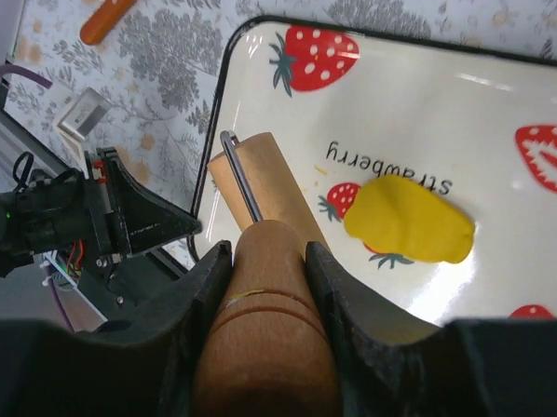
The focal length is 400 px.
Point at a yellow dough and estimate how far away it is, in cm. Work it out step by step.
Location: (405, 221)
Edge pixels: (357, 195), (465, 256)
Apparent size = √((465 - 357)² + (256 - 195)²) = 124 px
Physical size ≈ 9.8 cm
Depth = focal length × physical size / apparent size = 400 × 9.8 / 124 = 31.6 cm
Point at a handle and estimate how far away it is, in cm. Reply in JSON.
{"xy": [117, 3], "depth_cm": 45.7}
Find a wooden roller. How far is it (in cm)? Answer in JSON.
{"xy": [265, 368], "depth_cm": 7.6}
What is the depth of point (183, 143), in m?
0.447
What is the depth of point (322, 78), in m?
0.360
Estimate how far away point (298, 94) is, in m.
0.372
